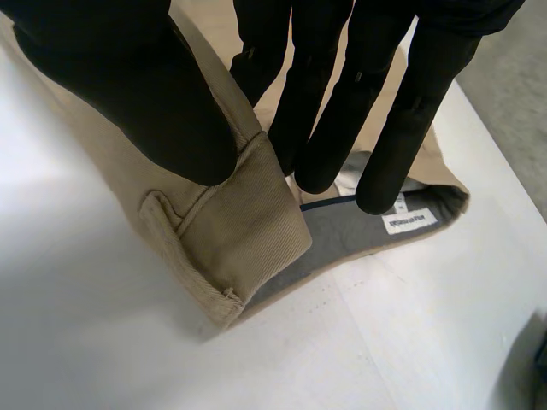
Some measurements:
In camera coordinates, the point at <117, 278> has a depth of 15.5 cm.
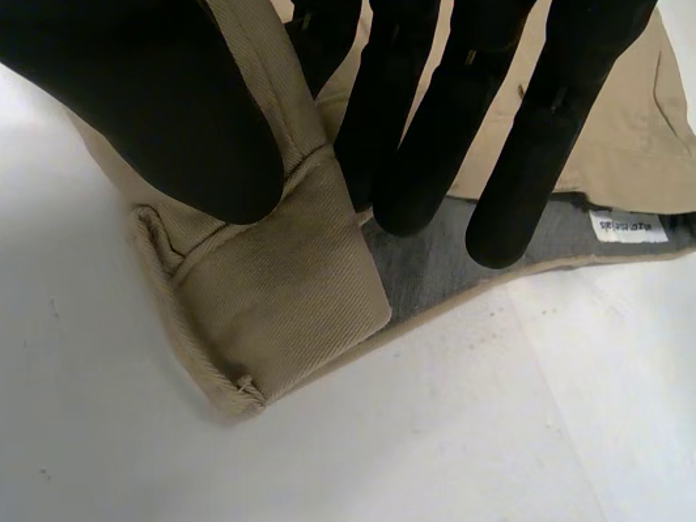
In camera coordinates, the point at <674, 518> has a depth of 22.8 cm.
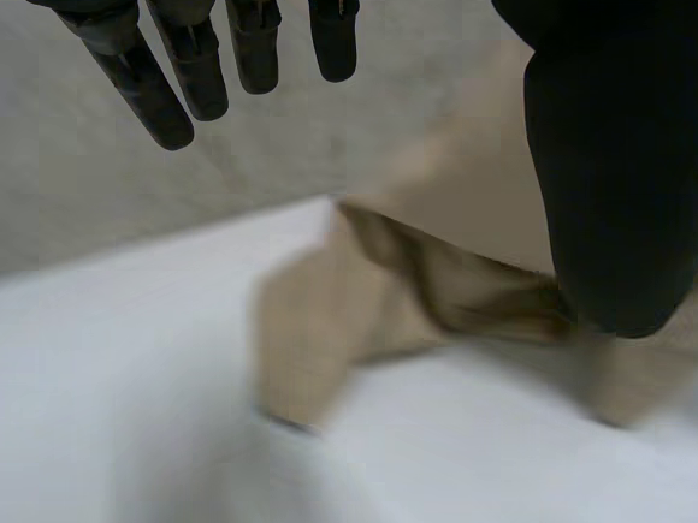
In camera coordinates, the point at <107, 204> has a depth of 59.0 cm.
